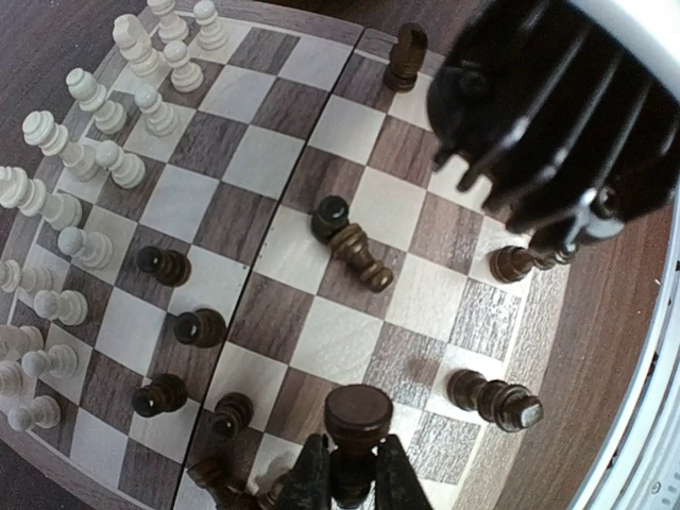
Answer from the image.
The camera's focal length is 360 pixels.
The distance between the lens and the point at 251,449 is 5.2 inches.
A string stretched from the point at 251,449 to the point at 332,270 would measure 3.3 inches.
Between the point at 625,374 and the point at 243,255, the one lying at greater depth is the point at 625,374.
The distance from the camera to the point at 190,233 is 5.6 inches.
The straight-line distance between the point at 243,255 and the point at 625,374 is 9.4 inches.
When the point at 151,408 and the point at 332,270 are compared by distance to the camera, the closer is the point at 151,408.
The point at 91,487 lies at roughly 4.7 inches from the camera.
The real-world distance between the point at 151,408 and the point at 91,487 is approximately 3.1 inches.
